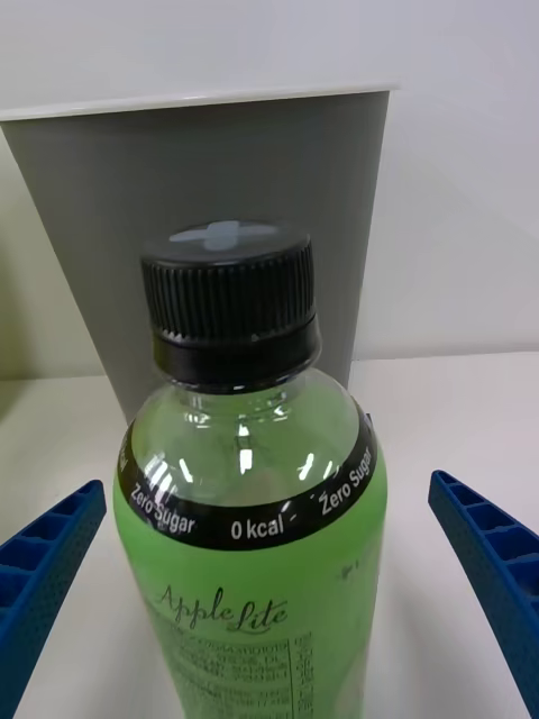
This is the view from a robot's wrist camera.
Based on this photo, what's the distance between the gray bin at (202, 215) and the green plastic bottle at (253, 539)? Use cm. roughly 14.0 cm
Based on this photo, what's the distance between the spot at pixel (344, 664) and the spot at pixel (57, 221)? Use cm. roughly 20.7 cm
Based on this photo, what's the distance between the spot at pixel (309, 583) and the spot at pixel (339, 611)? Use cm. roughly 1.6 cm
Based on this photo, what's the distance between the spot at pixel (79, 236) and the spot at pixel (222, 201)? Use cm. roughly 7.3 cm
How far does the green plastic bottle at (253, 539) lie from the point of view of this shot? Use cm. roughly 7.5 cm
Range to the gray bin at (202, 215)? Use cm. roughly 17.9 cm
